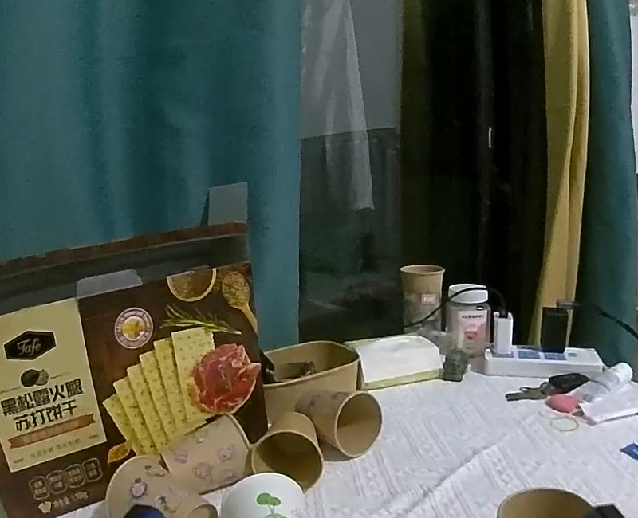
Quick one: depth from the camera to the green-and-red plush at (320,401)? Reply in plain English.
There isn't a green-and-red plush in this view.
